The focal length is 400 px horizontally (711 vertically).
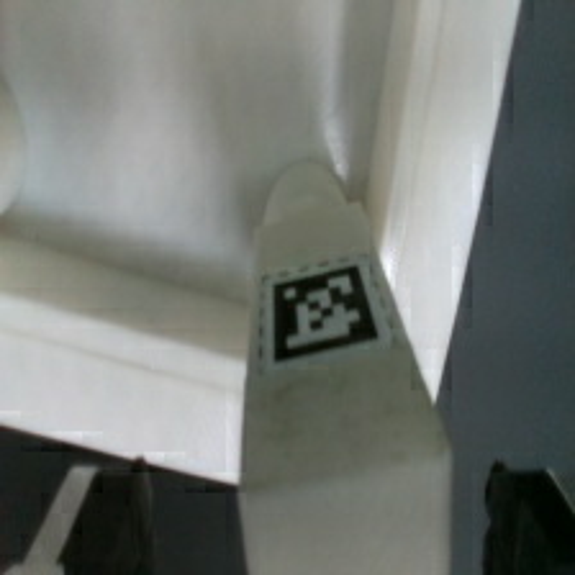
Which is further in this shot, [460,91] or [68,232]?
[68,232]

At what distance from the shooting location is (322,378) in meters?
0.07

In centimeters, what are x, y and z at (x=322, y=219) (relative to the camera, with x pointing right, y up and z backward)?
(0.8, 1.0, -11.1)

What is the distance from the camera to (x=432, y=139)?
0.12 metres

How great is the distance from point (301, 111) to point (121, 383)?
3.04 inches

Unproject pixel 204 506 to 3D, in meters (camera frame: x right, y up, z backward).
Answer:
(-0.038, -0.055, -0.177)

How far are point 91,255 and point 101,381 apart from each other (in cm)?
3.0

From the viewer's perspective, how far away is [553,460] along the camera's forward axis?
0.18m

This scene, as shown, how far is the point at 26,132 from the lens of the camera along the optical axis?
135 millimetres

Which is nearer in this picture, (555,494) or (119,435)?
(555,494)

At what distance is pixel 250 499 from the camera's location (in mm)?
58

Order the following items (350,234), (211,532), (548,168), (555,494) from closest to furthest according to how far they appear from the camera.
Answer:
(555,494), (350,234), (548,168), (211,532)

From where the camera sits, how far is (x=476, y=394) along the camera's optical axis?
171 millimetres

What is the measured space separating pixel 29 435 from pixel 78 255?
0.05 m

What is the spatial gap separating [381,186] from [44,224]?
0.12m

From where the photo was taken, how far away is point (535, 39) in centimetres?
14.0

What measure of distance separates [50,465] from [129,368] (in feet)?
0.22

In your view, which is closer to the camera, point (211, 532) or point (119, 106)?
point (119, 106)

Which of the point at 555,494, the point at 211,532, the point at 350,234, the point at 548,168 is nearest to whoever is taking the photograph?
the point at 555,494

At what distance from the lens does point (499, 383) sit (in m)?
0.17

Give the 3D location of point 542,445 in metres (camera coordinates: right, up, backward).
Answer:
(0.110, -0.040, -0.179)

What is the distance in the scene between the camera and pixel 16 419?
13.1 cm

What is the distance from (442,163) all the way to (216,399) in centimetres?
8.1
